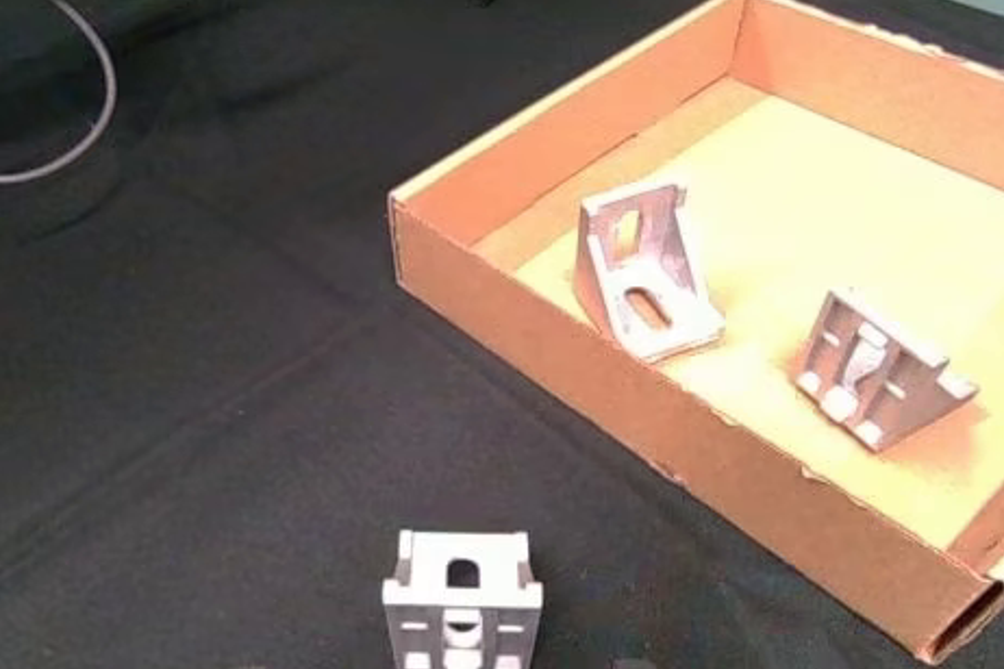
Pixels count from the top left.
Grasp planning: width of the bracket at (879, 381) in centimeters?
4.1 cm.
What's the distance to the bracket at (879, 381) from the camera position in centimeters?
23.5 cm.
